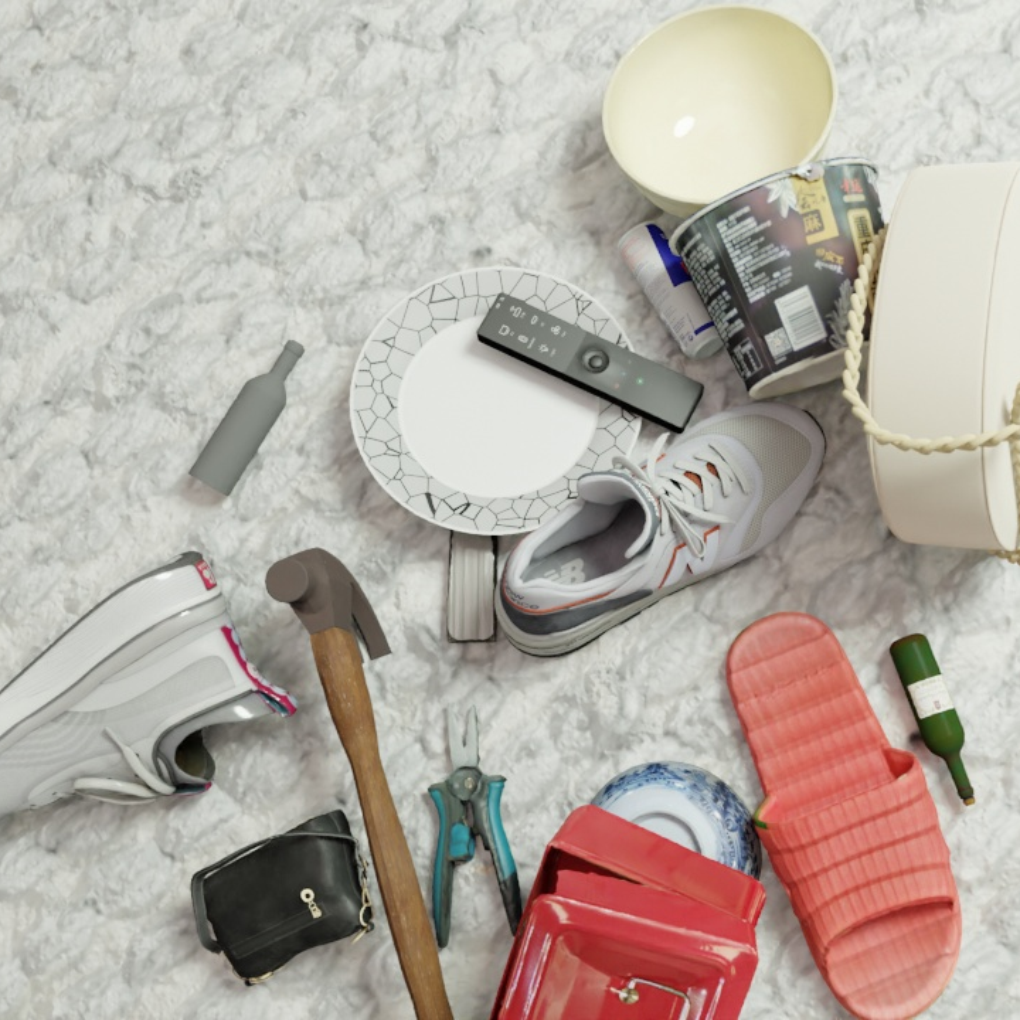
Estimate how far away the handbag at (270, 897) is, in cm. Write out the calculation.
Edge pixels: (198, 938), (362, 861)
Physical size across the line of sight ~ 10.8 cm
Size in the image = sqrt((362 - 198)**2 + (938 - 861)**2) = 181 px
Focal length ~ 1300 px
Depth = focal length * physical size / size in the image = 1300 * 10.8 / 181 = 77.6 cm
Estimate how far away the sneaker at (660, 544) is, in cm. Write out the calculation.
Edge pixels: (496, 607), (823, 434)
Physical size across the line of sight ~ 22.1 cm
Size in the image = sqrt((823 - 496)**2 + (607 - 434)**2) = 370 px
Depth = focal length * physical size / size in the image = 1300 * 22.1 / 370 = 77.6 cm
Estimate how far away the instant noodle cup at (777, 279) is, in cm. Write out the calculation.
Edge pixels: (777, 173), (777, 396)
Physical size across the line of sight ~ 13.7 cm
Size in the image = 396 - 173 = 223 px
Depth = focal length * physical size / size in the image = 1300 * 13.7 / 223 = 79.9 cm
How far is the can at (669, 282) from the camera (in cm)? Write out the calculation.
Edge pixels: (631, 227), (710, 356)
Physical size across the line of sight ~ 10.0 cm
Size in the image = sqrt((710 - 631)**2 + (356 - 227)**2) = 151 px
Depth = focal length * physical size / size in the image = 1300 * 10.0 / 151 = 86.1 cm
